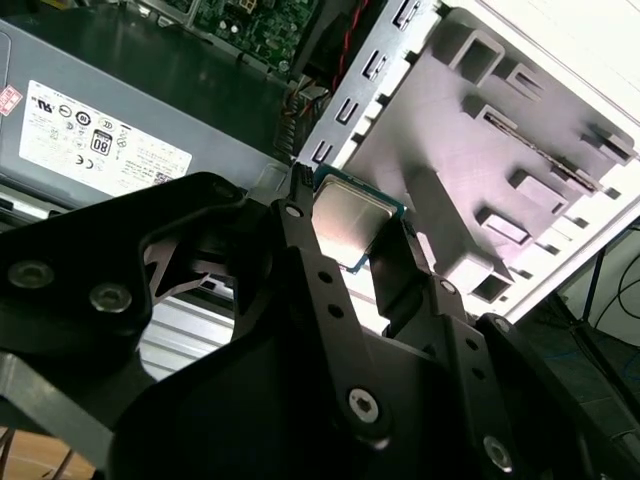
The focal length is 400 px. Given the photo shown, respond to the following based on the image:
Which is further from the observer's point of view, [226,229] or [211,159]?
[211,159]

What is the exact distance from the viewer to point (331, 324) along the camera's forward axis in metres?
0.076

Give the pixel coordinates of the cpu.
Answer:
(349,226)

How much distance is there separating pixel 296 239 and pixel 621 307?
1796mm

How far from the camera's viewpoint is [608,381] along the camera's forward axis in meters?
1.095

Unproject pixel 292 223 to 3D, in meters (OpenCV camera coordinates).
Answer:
(-0.007, -0.004, 0.107)

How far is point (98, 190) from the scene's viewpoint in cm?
20.9

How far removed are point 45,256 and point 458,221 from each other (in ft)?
0.886

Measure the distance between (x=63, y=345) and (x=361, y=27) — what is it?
157 mm

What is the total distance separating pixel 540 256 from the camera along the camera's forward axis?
438 mm

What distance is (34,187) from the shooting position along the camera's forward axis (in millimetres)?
207

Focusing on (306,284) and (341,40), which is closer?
(306,284)

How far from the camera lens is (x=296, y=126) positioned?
24.5cm

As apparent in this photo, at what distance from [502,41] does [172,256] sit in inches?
12.59

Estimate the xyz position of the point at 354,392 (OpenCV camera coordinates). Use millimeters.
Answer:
(6, 26, 65)

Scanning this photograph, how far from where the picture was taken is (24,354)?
0.060m

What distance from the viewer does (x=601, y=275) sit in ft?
4.519
